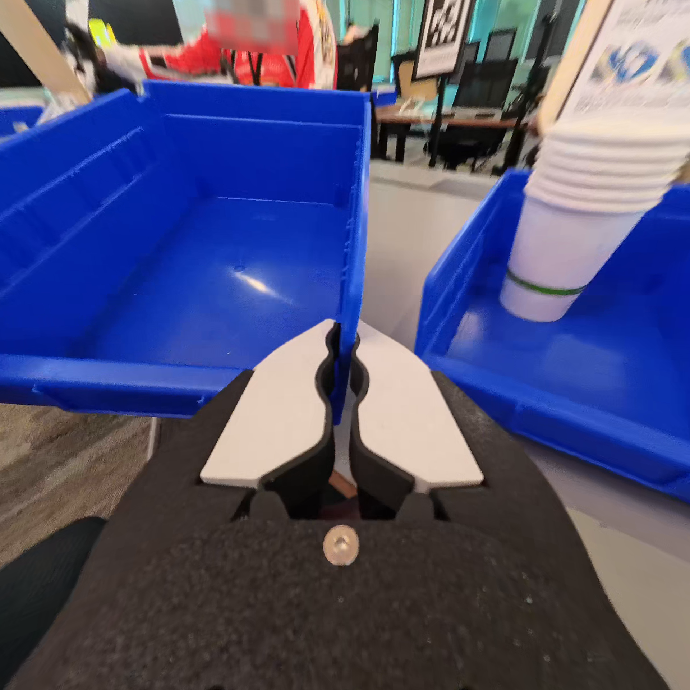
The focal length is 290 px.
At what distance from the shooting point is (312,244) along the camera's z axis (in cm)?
28.8

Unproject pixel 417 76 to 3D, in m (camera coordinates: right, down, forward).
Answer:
(0.293, -1.084, 1.167)

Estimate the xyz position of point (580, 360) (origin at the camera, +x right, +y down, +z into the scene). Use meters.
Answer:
(0.204, 0.014, 0.251)

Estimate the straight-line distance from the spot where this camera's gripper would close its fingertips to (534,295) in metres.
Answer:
0.224

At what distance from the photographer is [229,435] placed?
0.073 m

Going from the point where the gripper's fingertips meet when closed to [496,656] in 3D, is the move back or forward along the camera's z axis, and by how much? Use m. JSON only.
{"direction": "back", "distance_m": 0.105}

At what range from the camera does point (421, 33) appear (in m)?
1.116

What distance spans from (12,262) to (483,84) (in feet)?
11.305

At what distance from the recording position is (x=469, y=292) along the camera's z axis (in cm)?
29.9

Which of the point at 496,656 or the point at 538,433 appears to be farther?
the point at 538,433

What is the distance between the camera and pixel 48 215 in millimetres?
191

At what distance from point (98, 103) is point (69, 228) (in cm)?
11.2

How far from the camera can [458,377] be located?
179mm

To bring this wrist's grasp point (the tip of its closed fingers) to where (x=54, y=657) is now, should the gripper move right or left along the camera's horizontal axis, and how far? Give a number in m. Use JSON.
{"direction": "left", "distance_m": 0.040}

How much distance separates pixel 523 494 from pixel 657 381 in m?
0.274

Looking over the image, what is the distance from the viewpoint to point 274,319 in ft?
0.739

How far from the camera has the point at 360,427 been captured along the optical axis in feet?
0.247

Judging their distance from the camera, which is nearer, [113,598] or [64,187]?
[113,598]

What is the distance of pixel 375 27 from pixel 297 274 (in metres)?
1.511

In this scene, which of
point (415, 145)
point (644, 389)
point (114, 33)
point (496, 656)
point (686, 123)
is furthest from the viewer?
point (415, 145)

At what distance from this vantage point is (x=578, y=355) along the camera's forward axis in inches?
10.06

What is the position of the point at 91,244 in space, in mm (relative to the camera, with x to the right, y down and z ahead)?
(-192, -76, 219)

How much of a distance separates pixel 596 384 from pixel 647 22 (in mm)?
419

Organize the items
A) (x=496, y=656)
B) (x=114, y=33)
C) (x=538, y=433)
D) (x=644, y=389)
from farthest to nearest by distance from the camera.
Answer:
(x=114, y=33), (x=644, y=389), (x=538, y=433), (x=496, y=656)

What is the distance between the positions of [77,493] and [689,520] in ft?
4.279

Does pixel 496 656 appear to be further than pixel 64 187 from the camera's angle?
No

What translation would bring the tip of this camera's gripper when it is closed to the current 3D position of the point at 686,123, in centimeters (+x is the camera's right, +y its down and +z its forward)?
(36.5, -22.7, 16.6)
